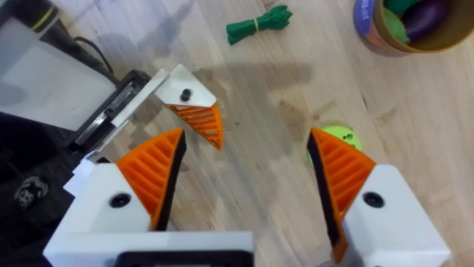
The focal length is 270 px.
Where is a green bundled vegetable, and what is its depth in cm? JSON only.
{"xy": [258, 21], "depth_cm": 41.4}
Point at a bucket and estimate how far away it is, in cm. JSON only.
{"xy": [385, 33], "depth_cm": 36.1}
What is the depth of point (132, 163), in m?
0.146
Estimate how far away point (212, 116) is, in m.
0.297
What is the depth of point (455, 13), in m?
0.393
